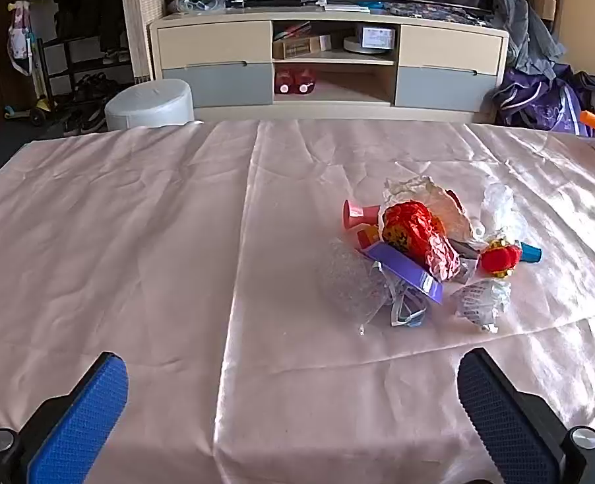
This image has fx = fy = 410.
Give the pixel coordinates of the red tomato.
This photo doesn't show any red tomato.
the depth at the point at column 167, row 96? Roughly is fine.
1.26 m
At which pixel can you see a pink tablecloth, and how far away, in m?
column 136, row 251, 0.37 m
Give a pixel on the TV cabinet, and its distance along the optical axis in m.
column 327, row 63, 1.53 m
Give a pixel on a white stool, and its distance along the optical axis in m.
column 150, row 112, 1.17 m
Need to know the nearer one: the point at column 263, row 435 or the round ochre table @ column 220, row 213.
No round ochre table in view, so I can't say.
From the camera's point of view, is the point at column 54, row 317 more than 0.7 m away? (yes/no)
no
